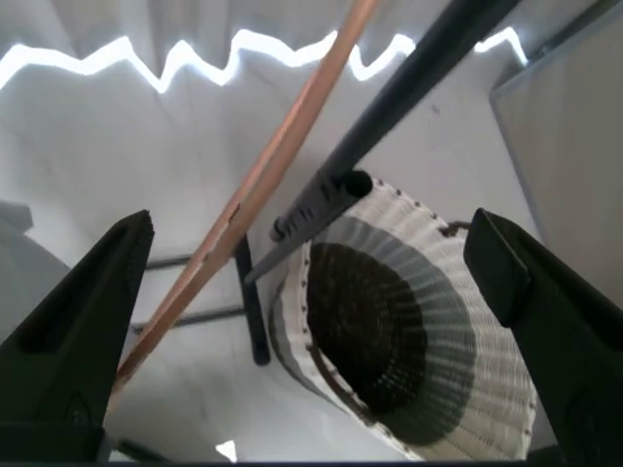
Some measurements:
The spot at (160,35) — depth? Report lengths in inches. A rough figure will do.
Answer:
approximately 40 in
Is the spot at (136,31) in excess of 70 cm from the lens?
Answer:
yes
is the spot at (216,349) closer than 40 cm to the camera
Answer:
no
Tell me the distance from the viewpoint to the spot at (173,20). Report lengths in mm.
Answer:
approximately 989 mm
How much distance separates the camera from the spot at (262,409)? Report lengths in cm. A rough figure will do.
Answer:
approximately 101 cm
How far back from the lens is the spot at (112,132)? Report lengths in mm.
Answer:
approximately 1054 mm
